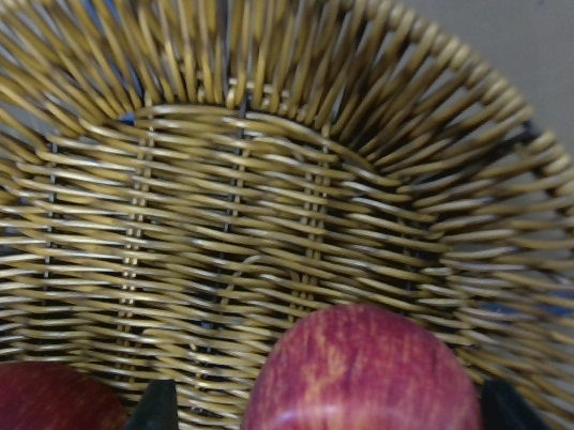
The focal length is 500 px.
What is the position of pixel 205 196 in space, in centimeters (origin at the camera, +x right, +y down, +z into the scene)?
(-2.8, -0.6, 17.1)

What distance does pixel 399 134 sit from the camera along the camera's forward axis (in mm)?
154

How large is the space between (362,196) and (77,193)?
9.8 cm

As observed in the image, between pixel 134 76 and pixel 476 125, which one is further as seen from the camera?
pixel 134 76

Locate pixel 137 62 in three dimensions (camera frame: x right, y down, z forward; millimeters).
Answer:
(-46, -47, 154)

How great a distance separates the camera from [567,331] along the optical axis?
0.148 meters

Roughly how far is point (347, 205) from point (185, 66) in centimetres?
6.8

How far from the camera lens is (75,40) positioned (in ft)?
0.478

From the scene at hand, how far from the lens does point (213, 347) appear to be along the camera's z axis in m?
0.179

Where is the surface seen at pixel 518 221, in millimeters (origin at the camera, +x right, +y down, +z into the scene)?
(67, 2, 146)

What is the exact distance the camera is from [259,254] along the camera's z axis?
0.174 meters

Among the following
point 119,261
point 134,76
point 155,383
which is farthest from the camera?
point 119,261

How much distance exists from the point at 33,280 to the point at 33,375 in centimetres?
3.8

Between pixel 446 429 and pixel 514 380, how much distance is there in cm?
6.2

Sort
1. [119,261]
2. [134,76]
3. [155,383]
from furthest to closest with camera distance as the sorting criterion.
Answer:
[119,261]
[134,76]
[155,383]

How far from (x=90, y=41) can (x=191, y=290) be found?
87 millimetres

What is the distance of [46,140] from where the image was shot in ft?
0.551

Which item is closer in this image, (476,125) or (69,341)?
(476,125)

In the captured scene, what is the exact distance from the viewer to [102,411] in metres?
0.160

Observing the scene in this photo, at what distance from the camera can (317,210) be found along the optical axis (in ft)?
0.560

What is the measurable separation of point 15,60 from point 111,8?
3.5cm

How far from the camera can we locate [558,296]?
0.146 metres
